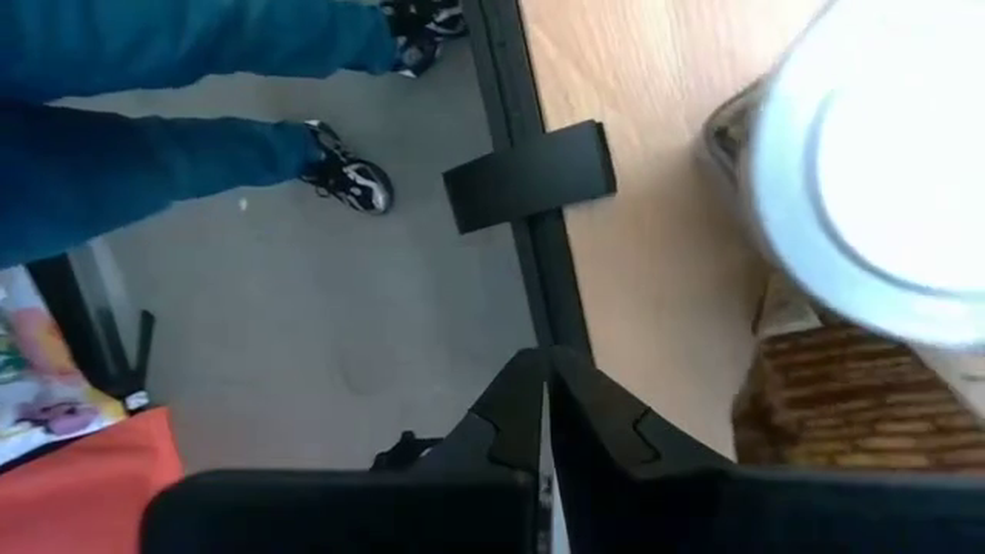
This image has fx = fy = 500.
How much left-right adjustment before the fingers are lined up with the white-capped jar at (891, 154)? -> I need to move sideways to line up with the white-capped jar at (891, 154), and the move is 3.0 centimetres to the right.
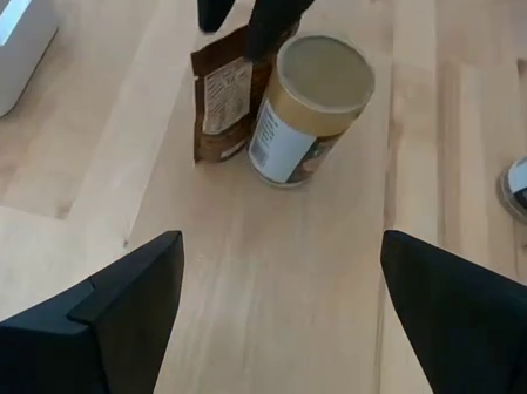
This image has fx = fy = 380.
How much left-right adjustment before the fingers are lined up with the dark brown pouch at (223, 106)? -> I need to move sideways to line up with the dark brown pouch at (223, 106), and the move is 2.5 centimetres to the left.
